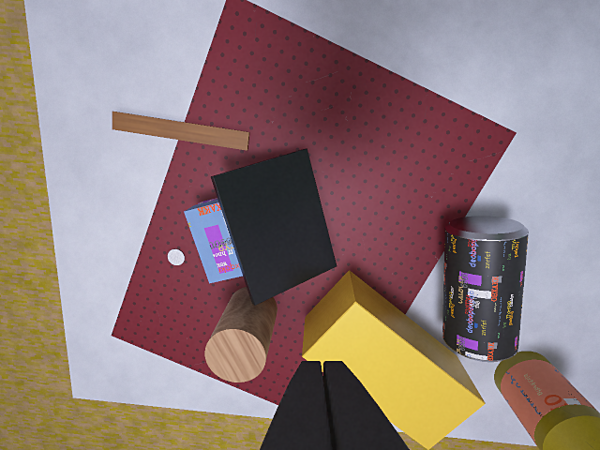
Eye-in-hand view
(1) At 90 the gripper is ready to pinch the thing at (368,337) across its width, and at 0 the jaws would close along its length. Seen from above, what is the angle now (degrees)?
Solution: Approx. 39 degrees
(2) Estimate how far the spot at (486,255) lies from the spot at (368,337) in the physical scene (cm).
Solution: Approx. 12.0 cm
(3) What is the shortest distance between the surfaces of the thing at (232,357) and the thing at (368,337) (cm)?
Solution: Approx. 3.1 cm
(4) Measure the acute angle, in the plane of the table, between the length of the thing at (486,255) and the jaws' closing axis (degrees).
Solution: Approx. 85 degrees
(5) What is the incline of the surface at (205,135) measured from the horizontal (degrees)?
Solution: Approx. 0 degrees
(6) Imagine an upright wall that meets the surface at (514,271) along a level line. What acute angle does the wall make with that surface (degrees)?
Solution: Approx. 68 degrees
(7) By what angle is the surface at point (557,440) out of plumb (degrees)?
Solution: Approx. 35 degrees
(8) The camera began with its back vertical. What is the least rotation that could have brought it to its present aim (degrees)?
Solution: Approx. 74 degrees
